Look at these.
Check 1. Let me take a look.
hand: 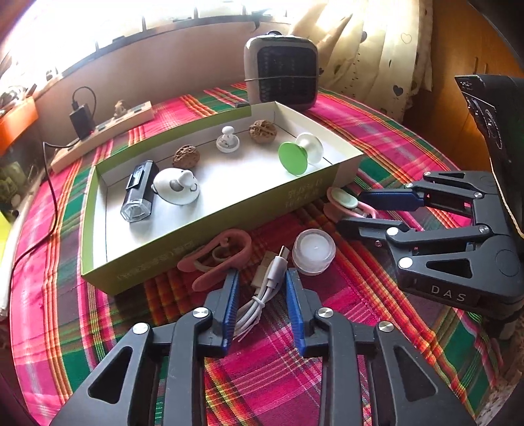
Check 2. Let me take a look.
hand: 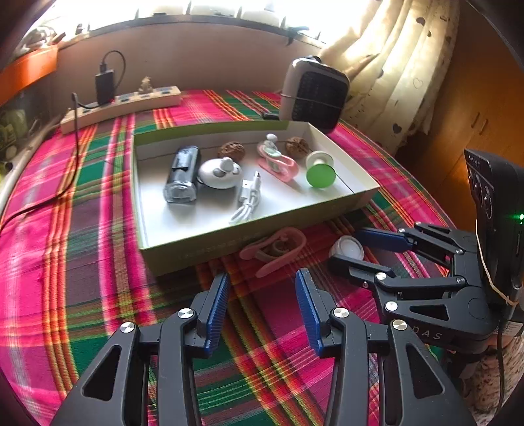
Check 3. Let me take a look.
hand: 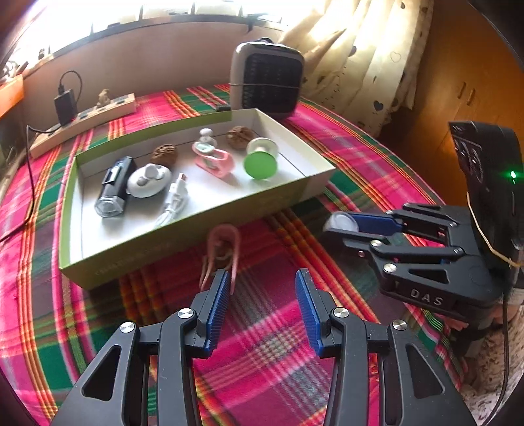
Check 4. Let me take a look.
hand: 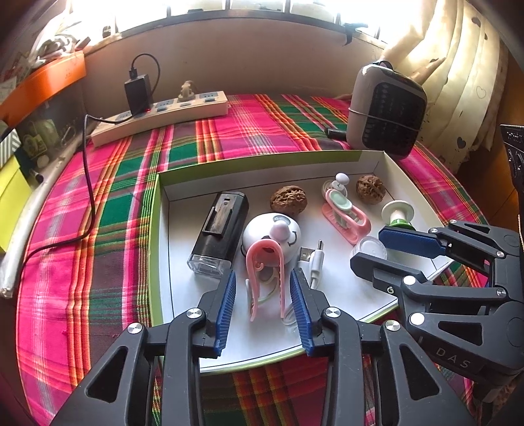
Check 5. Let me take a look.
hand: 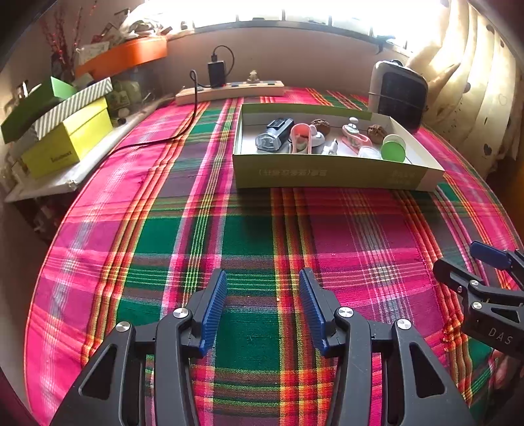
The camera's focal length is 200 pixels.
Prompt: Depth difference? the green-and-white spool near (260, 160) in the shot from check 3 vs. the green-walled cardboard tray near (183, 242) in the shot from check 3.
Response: Approx. 2.1 in.

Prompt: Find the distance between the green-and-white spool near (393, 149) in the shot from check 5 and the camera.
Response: Approx. 7.7 in.

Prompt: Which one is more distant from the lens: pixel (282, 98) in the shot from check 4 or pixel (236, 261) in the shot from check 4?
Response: Pixel (282, 98) in the shot from check 4.

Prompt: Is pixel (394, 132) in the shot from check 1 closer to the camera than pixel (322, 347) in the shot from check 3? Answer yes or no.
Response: No.

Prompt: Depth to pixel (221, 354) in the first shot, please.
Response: Approx. 2.5 in.

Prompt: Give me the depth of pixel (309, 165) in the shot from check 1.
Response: Approx. 7.9 in.

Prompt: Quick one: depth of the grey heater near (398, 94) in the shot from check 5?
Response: Approx. 9.5 in.

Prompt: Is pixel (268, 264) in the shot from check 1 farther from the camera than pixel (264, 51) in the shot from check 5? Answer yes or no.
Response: No.

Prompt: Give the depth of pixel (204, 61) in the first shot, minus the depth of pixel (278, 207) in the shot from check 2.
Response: 8.5 in.

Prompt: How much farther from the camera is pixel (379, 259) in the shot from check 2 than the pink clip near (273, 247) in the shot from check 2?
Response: Approx. 1.4 in.

